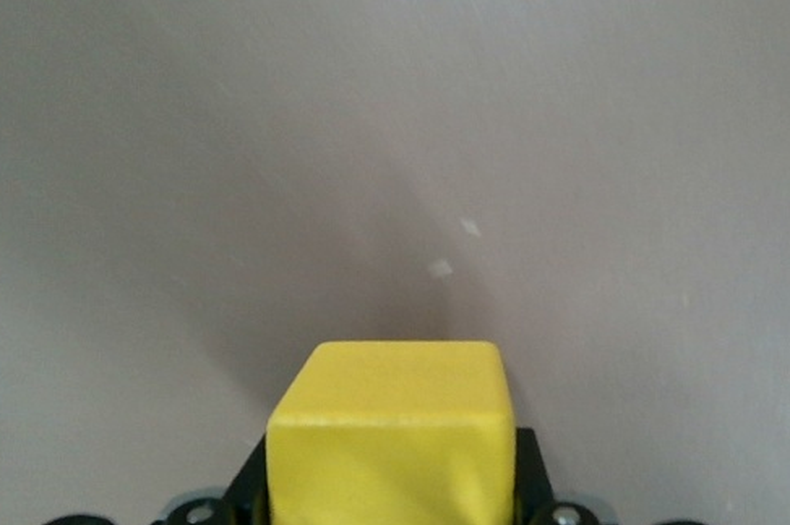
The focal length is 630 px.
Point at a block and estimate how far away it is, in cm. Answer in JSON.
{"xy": [390, 435], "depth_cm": 12.3}
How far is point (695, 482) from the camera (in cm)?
19.6
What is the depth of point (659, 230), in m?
0.188
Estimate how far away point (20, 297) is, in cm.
20.6
